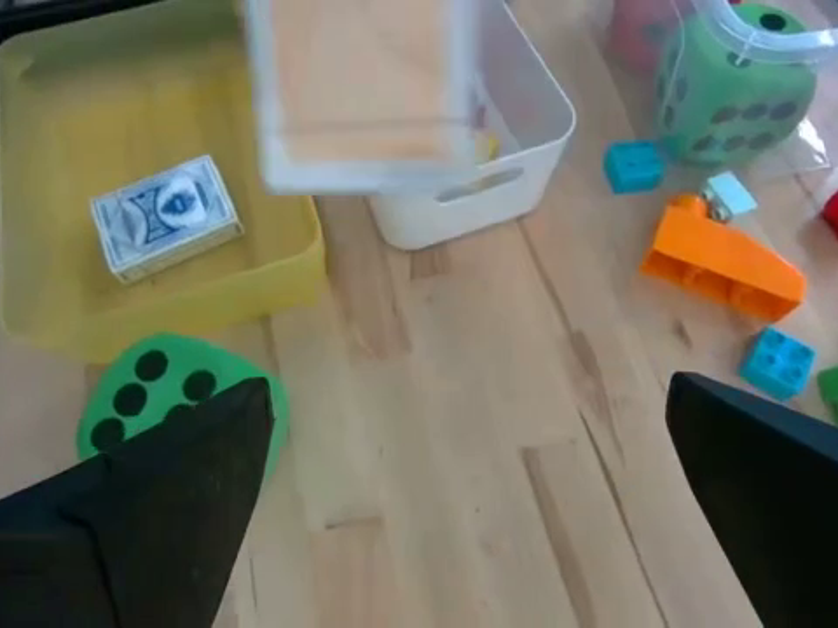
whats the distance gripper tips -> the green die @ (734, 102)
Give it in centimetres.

30.9 centimetres

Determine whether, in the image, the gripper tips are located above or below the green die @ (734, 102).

below

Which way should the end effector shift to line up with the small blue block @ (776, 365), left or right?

right

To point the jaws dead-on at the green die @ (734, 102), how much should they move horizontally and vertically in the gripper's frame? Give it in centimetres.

16.7 centimetres to the right, 5.4 centimetres up

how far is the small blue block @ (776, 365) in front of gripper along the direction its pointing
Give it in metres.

0.210 metres

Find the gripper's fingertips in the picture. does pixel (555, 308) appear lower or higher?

higher

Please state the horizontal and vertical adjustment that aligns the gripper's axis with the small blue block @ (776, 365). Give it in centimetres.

19.7 centimetres to the right, 9.4 centimetres down

